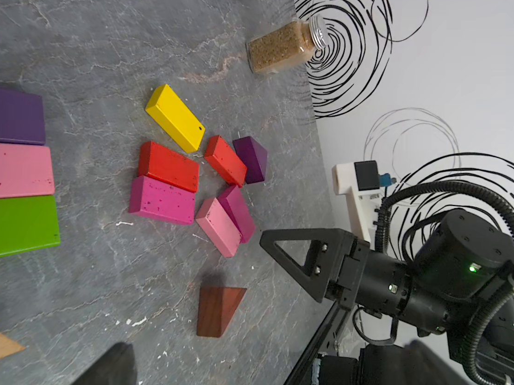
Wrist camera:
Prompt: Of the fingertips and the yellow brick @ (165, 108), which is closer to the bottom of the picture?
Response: the fingertips

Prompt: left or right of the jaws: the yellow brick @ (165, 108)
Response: left

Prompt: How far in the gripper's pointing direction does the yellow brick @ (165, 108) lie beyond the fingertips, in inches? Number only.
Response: 9

